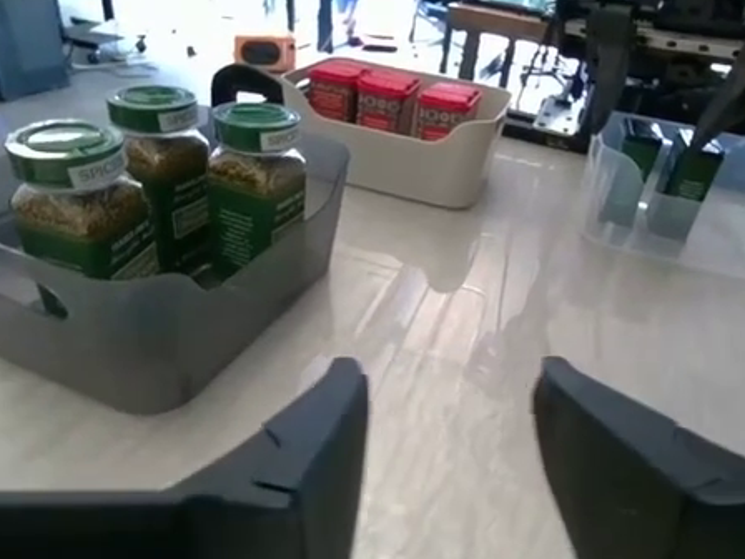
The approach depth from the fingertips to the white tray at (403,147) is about 44.8 cm.
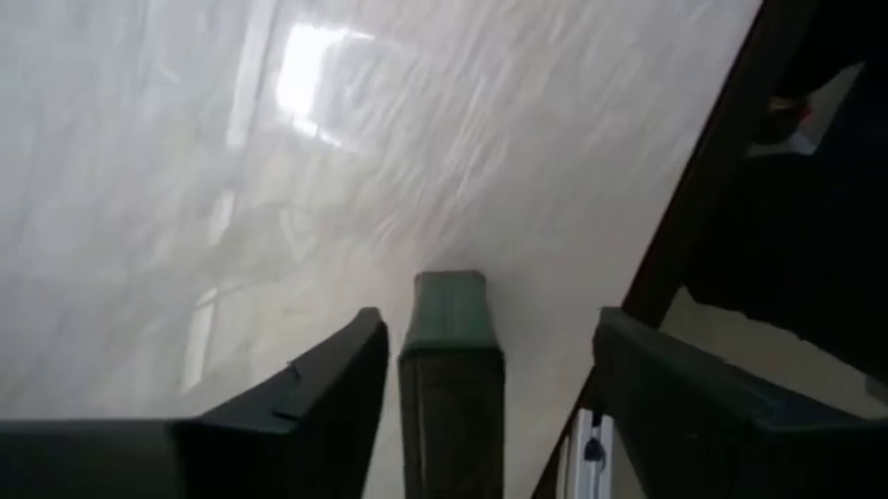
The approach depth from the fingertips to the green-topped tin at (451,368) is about 1.8 cm.
